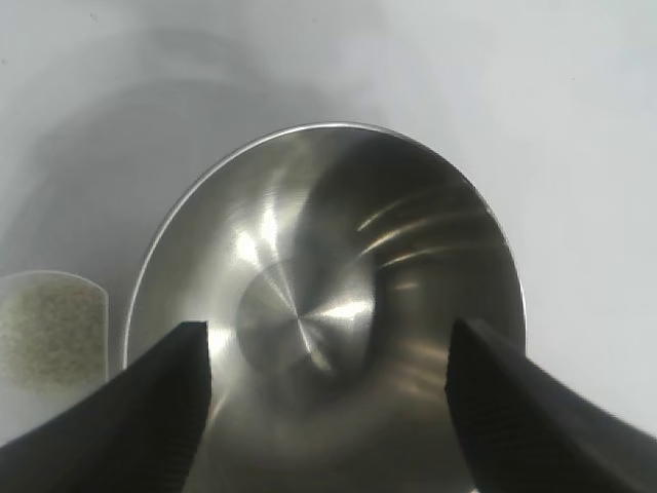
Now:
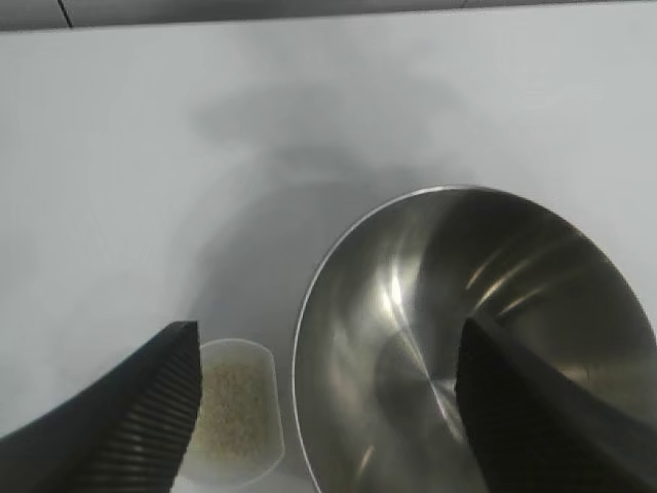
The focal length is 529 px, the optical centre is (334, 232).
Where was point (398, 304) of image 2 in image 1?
[276, 236]
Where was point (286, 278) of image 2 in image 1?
[147, 187]
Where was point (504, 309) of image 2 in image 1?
[391, 261]
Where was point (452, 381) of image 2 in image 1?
[321, 320]
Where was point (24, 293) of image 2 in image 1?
out of view
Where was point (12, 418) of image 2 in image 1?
out of view
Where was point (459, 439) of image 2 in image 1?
[315, 381]
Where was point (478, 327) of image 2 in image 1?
on the gripper
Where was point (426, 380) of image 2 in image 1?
[293, 316]
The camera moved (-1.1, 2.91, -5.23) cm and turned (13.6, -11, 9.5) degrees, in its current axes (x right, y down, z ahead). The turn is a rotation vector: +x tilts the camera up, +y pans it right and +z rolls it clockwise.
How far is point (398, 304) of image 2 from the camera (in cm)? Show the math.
Same point in image 1: (276, 236)
Lens distortion: small
Corrected for the turn = (276, 236) rotated by (-13.6, 11, -9.5) degrees = (390, 365)
Shift in y = 365 - 304 = 61 px
Pixels from centre = 365 - 232 = 133 px
Depth = (focal length * move down - pixels from centre * move ahead) / shift = (529 * 2.91 - 133 * (-5.23)) / 61 = (1539.39 - (-695.59)) / 61 = 2234.98 / 61 = 36.6 cm
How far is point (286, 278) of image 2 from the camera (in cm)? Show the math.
Same point in image 1: (147, 187)
Lens distortion: small
Corrected for the turn = (147, 187) rotated by (-13.6, 11, -9.5) degrees = (259, 335)
Shift in y = 335 - 278 = 57 px
Pixels from centre = 335 - 232 = 103 px
Depth = (focal length * move down - pixels from centre * move ahead) / shift = (529 * 2.91 - 103 * (-5.23)) / 57 = (1539.39 - (-538.69)) / 57 = 2078.08 / 57 = 36.5 cm
